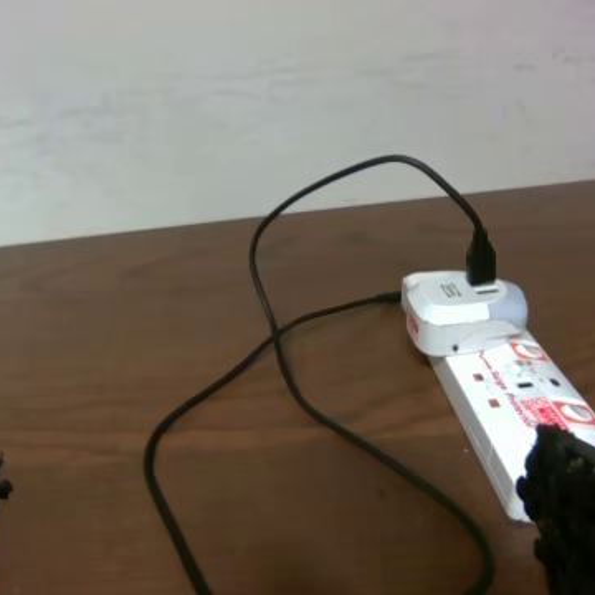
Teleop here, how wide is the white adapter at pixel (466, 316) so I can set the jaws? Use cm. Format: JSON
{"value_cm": 7.0}
